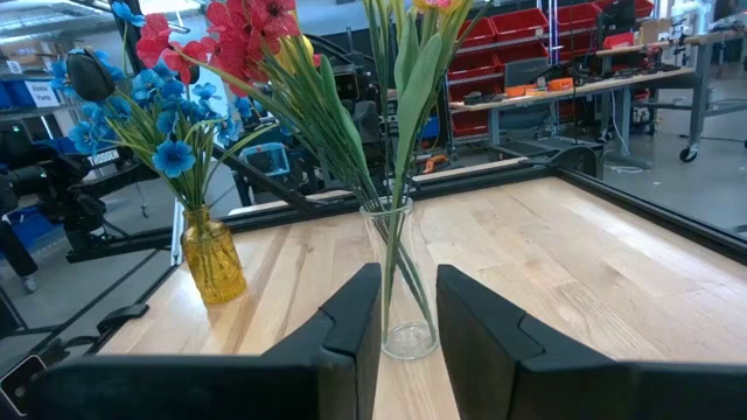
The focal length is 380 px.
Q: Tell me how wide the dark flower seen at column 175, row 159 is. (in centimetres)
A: 3.6 centimetres
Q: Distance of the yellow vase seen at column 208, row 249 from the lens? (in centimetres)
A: 48.0 centimetres
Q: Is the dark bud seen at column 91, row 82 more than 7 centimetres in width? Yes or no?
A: no
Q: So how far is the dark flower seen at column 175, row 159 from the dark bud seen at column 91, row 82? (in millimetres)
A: 105 millimetres
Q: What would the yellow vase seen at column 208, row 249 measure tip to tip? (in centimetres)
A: 12.7 centimetres
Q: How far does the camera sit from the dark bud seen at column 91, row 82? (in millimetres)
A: 355 millimetres
